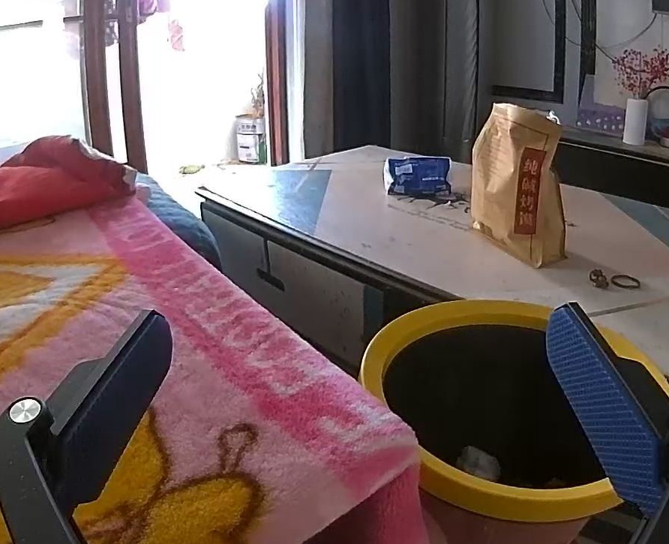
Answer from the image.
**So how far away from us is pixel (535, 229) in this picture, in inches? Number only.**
28

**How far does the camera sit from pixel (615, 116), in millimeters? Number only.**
1742

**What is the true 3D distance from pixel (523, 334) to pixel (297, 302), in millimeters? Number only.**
607

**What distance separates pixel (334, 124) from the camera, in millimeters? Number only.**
1959

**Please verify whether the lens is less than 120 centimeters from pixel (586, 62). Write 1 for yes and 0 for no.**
0

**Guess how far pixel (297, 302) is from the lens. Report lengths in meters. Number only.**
0.99

